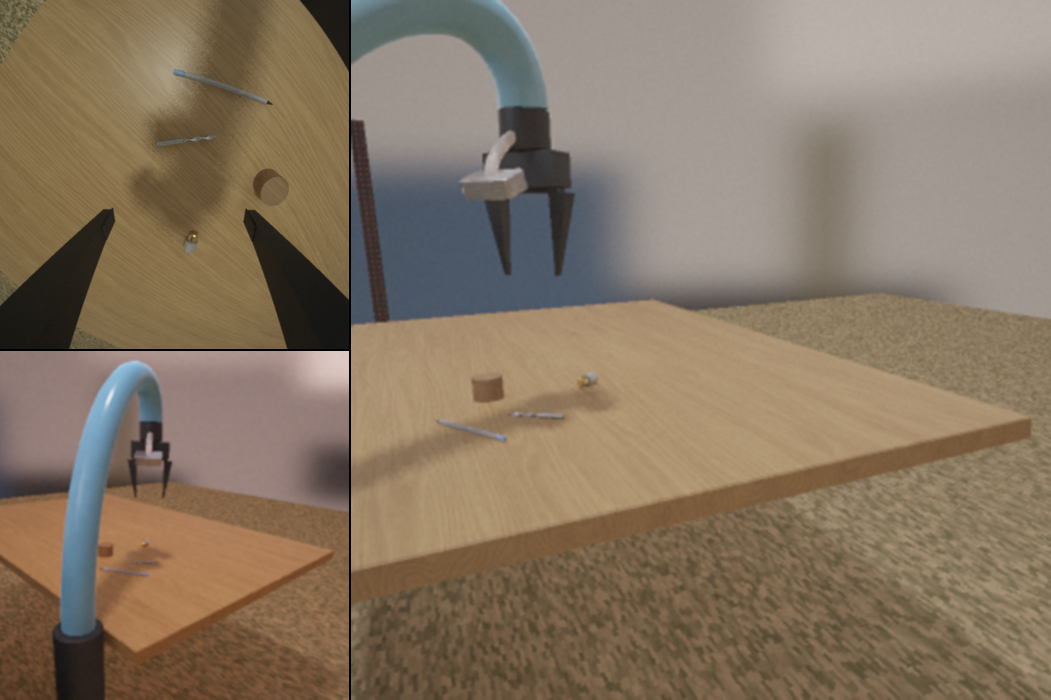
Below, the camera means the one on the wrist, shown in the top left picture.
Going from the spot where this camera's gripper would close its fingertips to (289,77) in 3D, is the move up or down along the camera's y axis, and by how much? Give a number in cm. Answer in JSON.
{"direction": "up", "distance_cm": 15.7}

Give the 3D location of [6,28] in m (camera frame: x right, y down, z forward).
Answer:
(-0.872, -0.751, 0.709)

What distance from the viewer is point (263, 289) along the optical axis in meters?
0.394

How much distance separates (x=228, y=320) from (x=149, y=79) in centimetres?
53.0

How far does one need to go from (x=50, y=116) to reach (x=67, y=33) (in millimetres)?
124

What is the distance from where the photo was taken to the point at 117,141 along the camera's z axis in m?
0.291

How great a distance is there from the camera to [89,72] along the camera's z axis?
0.257 metres

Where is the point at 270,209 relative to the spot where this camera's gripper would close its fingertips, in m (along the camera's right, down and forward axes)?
(0.151, 0.035, 0.214)

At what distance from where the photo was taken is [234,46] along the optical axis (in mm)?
243

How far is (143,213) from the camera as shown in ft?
1.079

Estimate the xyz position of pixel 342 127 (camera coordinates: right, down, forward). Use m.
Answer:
(0.271, -0.076, 0.274)

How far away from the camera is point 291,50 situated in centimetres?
24.0

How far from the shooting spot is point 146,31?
9.40 inches

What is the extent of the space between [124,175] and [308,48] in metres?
0.329

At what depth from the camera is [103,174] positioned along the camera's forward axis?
12.11 inches

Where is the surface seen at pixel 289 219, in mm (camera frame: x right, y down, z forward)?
(197, 77, 332)

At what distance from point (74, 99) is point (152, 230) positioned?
9.11 inches

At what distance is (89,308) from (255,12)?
658mm

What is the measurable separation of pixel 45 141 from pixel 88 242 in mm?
277

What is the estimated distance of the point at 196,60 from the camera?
0.827ft

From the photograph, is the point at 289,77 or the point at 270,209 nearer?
the point at 289,77
